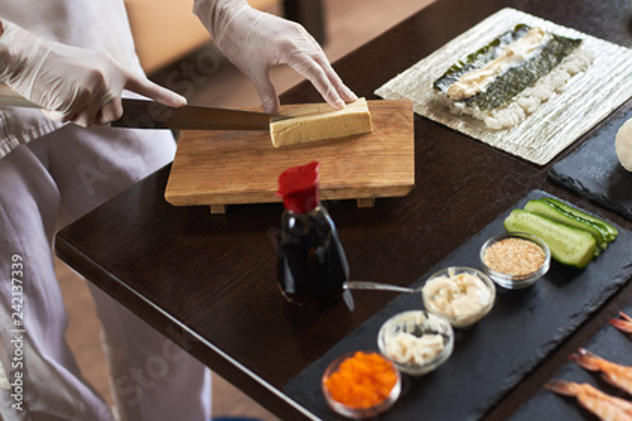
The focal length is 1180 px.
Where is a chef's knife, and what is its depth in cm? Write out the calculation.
Position in the image: (190, 117)
Endpoints: (113, 122), (288, 117)
Apparent size = √((288 − 113)² + (122 − 117)²) = 175 px
Physical size ≈ 18.7 cm
Depth = focal length × physical size ÷ apparent size = 1180 × 18.7 ÷ 175 = 126.1 cm
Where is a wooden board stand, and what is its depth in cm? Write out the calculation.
Position in the image: (264, 162)
Endpoints: (168, 180), (411, 153)
Apparent size = √((411 − 168)² + (180 − 153)²) = 244 px
Physical size ≈ 25.6 cm
Depth = focal length × physical size ÷ apparent size = 1180 × 25.6 ÷ 244 = 123.8 cm
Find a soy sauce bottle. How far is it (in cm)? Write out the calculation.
Position in the image: (307, 241)
Endpoints: (297, 167), (318, 304)
Apparent size = √((318 − 297)² + (304 − 167)²) = 139 px
Physical size ≈ 12.7 cm
Depth = focal length × physical size ÷ apparent size = 1180 × 12.7 ÷ 139 = 107.8 cm
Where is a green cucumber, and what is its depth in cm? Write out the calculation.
Position in the image: (554, 237)
Endpoints: (509, 214), (592, 255)
Apparent size = √((592 − 509)² + (255 − 214)²) = 93 px
Physical size ≈ 8.7 cm
Depth = focal length × physical size ÷ apparent size = 1180 × 8.7 ÷ 93 = 110.4 cm
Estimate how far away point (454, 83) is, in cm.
133.5
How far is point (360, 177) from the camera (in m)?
1.204
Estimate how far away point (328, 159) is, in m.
1.234
